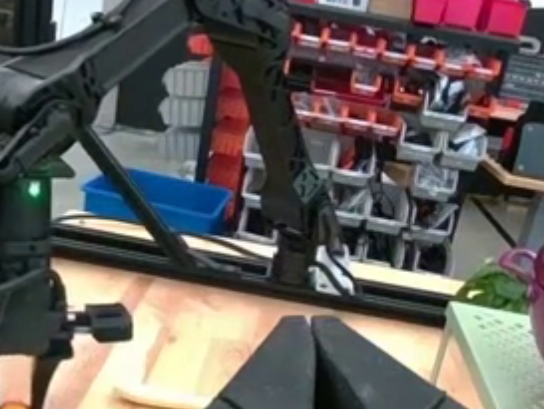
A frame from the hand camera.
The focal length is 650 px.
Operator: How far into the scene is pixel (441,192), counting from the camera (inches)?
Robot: 95.0 in from the camera.
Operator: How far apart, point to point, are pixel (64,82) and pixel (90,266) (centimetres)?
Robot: roughly 40.7 cm
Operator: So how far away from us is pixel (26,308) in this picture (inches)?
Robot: It's about 18.0 in away.
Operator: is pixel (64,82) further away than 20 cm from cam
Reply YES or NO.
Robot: YES
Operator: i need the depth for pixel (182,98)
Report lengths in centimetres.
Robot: The depth is 287.4 cm.
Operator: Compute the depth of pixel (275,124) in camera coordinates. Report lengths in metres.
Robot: Estimated at 0.707 m.
